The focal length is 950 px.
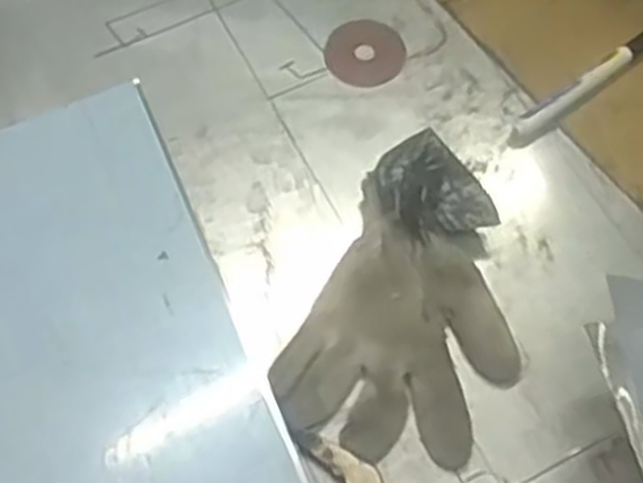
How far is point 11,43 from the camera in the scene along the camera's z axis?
754 millimetres

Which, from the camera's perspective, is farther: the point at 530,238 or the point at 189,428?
the point at 530,238

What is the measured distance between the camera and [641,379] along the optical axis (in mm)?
539

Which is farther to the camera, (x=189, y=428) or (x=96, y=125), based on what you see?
(x=96, y=125)

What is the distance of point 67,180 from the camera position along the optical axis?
669mm

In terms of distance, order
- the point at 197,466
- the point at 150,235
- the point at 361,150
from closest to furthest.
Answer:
the point at 197,466
the point at 150,235
the point at 361,150

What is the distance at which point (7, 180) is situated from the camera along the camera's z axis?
0.672 metres

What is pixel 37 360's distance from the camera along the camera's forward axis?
60.8 cm

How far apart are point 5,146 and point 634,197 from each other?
459 millimetres

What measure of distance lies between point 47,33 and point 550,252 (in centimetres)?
43.0

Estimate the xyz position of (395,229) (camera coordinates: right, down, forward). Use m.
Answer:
(0.050, -0.009, 0.643)

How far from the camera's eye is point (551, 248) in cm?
67.7

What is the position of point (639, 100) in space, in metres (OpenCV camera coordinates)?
(0.243, -0.108, 0.726)

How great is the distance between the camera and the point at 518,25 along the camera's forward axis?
74.9 cm

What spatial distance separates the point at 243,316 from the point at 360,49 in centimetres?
23.9

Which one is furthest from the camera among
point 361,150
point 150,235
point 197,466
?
point 361,150

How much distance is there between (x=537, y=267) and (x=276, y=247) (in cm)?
18.3

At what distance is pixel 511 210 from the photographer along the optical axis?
2.245 feet

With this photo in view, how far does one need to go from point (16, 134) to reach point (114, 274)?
150mm

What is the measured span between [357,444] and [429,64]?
30.2 cm

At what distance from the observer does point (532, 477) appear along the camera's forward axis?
2.000ft

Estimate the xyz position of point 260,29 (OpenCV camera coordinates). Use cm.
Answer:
(-4.9, -17.1, 75.4)
